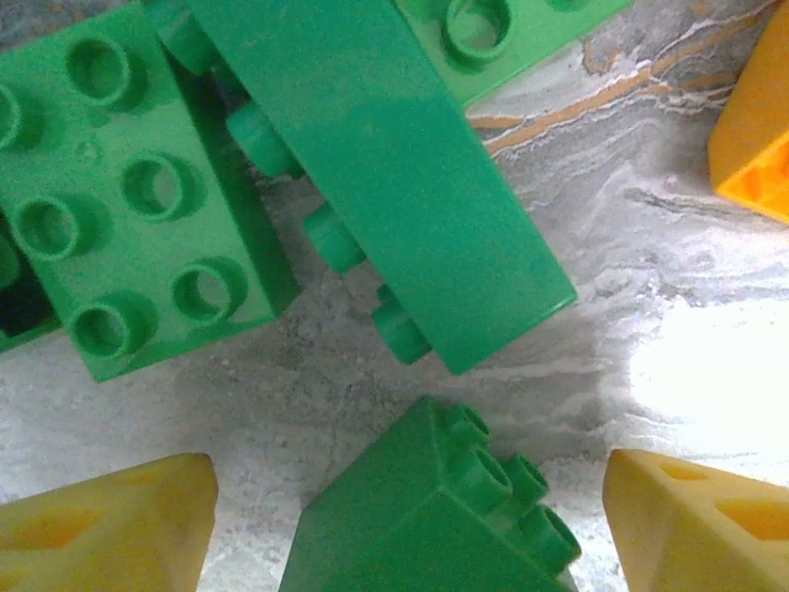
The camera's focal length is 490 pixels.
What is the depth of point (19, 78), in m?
0.066
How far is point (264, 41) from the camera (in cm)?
5.4
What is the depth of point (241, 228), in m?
0.072
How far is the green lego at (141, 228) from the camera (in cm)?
6.7
